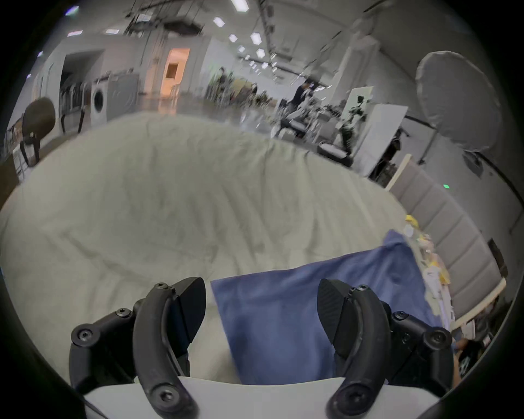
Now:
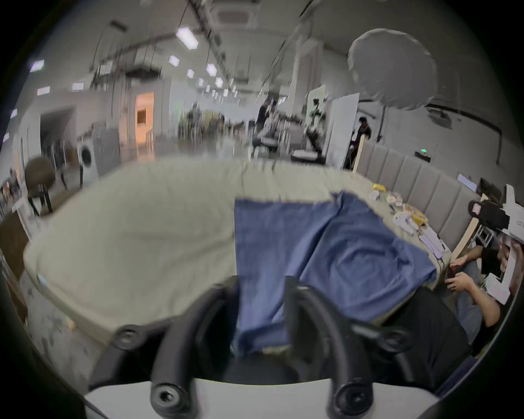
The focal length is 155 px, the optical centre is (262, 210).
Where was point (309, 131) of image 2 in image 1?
[344, 127]
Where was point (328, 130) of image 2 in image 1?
[363, 133]
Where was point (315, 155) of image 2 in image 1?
[344, 154]
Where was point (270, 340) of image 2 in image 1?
out of view
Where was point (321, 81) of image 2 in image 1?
[367, 81]
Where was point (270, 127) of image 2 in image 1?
[303, 111]
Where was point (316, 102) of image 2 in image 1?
[361, 100]
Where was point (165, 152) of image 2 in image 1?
[187, 110]
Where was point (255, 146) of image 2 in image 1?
[282, 127]
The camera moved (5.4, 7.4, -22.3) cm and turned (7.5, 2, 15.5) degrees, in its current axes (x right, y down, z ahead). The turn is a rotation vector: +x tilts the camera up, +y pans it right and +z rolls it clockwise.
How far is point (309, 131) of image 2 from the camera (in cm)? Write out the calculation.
Same point in image 1: (344, 127)
Lens distortion: too large to triangulate
Estimated depth ≈ 270.7 cm
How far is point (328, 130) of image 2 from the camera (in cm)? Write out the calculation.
Same point in image 1: (363, 133)
Lens distortion: too large to triangulate
Estimated depth ≈ 332.6 cm
